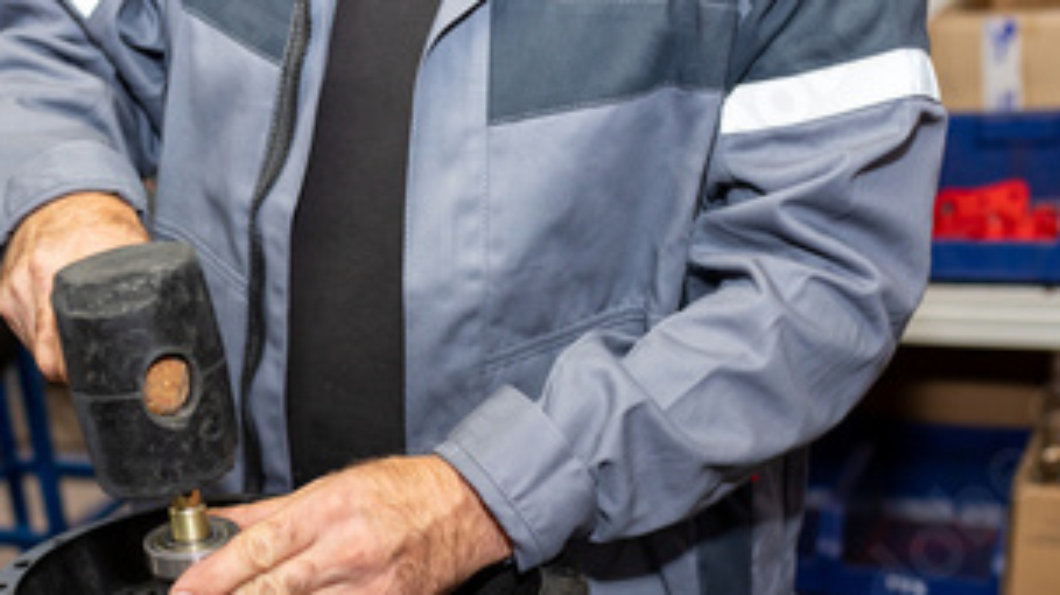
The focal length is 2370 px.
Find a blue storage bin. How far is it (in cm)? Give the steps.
Pixel: (907, 516)
Endpoints: (799, 547), (1012, 481)
Span in the image = sqrt((1012 - 799)**2 + (547 - 481)**2) = 223 px
Real span ~ 27.4 cm
Distance = focal length * real span / span in the image = 2370 * 27.4 / 223 = 291.2 cm
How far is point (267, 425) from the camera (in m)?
1.788
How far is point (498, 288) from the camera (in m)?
1.671
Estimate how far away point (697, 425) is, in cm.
157.2
